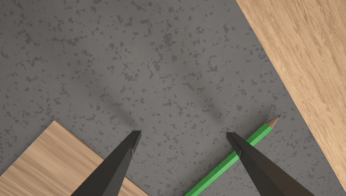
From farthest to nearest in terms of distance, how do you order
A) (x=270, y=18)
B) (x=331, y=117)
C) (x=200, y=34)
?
(x=331, y=117) → (x=270, y=18) → (x=200, y=34)

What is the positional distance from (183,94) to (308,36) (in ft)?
3.207

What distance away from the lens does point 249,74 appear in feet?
0.405

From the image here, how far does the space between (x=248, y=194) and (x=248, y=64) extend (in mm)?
136

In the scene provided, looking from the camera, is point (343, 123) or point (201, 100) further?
point (343, 123)

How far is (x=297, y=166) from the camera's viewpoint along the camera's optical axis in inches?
5.86

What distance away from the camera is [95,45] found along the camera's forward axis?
0.376ft

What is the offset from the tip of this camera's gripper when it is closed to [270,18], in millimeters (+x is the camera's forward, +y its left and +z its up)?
(594, -471, 422)

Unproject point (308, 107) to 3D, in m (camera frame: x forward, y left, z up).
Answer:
(0.851, -0.789, -0.058)

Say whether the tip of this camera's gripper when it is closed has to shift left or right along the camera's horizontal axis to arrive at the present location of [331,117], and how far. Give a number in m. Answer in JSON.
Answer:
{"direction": "right", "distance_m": 0.932}

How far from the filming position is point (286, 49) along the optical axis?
0.763 meters

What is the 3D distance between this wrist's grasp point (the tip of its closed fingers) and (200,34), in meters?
0.084

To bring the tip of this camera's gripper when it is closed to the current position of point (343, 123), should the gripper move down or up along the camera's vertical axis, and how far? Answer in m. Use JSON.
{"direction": "down", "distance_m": 0.122}

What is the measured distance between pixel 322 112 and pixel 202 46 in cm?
114.1

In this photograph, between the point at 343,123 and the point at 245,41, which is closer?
the point at 245,41

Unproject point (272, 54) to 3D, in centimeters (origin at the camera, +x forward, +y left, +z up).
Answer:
(76.8, -52.5, 23.0)

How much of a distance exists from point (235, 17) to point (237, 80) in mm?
49

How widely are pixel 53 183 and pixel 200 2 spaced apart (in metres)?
0.210

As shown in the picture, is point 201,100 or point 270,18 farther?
point 270,18

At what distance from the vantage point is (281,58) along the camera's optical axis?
77.5 cm

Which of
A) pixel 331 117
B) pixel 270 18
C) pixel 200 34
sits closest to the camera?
pixel 200 34

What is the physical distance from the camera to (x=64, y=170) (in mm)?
141

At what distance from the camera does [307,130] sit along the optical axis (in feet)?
0.455

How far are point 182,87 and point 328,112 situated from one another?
3.842ft

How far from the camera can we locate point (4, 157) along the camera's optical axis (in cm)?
13.8

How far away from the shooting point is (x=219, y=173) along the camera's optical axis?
139 millimetres

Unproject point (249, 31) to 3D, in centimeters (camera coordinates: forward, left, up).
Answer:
(11.5, -6.0, 5.2)
